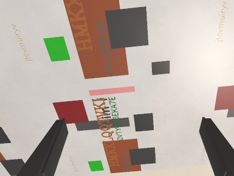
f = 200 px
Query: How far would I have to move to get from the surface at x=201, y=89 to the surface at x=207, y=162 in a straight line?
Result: 10.6 cm.
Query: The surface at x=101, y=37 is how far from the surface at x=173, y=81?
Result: 6.9 cm.
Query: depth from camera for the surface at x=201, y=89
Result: 17.0 cm.
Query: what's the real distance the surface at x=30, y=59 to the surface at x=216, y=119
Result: 17.3 cm.
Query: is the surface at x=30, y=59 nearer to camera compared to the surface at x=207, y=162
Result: Yes.
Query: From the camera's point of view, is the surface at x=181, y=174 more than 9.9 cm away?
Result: Yes.
